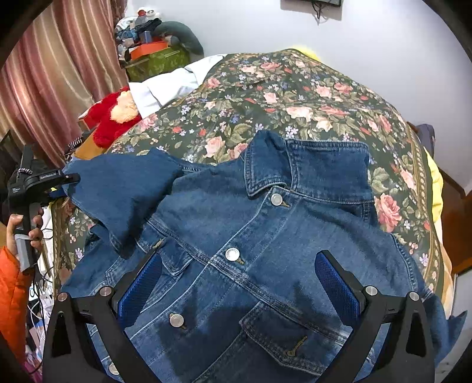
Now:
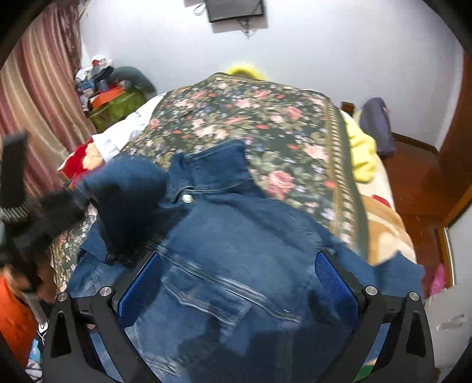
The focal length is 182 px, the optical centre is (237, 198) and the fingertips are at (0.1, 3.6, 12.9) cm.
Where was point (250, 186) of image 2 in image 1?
[369, 210]
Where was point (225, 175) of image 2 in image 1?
[341, 185]
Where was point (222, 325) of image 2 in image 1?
out of view
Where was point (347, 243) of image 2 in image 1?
[432, 293]
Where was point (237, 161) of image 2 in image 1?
[360, 173]
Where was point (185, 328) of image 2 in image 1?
out of view
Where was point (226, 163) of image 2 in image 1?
[346, 170]
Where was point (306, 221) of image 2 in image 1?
[412, 265]
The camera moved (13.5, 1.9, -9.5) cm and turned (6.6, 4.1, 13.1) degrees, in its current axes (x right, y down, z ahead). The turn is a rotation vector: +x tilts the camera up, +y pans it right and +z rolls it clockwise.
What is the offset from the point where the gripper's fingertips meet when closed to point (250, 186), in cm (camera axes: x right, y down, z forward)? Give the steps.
Match in image 1: (369, 210)
Lens distortion: too large to triangulate
Depth by eye: about 29.3 cm
Right of the camera = (x - centre x) * depth / focal length = (250 - 237) * 29.3 / 182 = 2.1 cm
Down from the camera = (y - centre y) * depth / focal length = (186 - 198) * 29.3 / 182 = -1.9 cm
Offset = (right, down, depth) - fingertips = (2.1, -1.9, 29.3) - (0.1, 3.6, 12.9) = (2.0, -5.5, 16.4) cm
Would the fingertips close on that exact spot? no
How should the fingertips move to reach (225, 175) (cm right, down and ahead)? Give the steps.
Match in image 1: (341, 185)
Lens distortion: too large to triangulate
Depth by eye: about 31.0 cm
Right of the camera = (x - centre x) * depth / focal length = (225 - 237) * 31.0 / 182 = -2.0 cm
Down from the camera = (y - centre y) * depth / focal length = (175 - 198) * 31.0 / 182 = -3.9 cm
Offset = (right, down, depth) - fingertips = (-2.0, -3.9, 31.0) - (0.1, 3.6, 12.9) = (-2.1, -7.5, 18.1) cm
Would the fingertips close on that exact spot? no
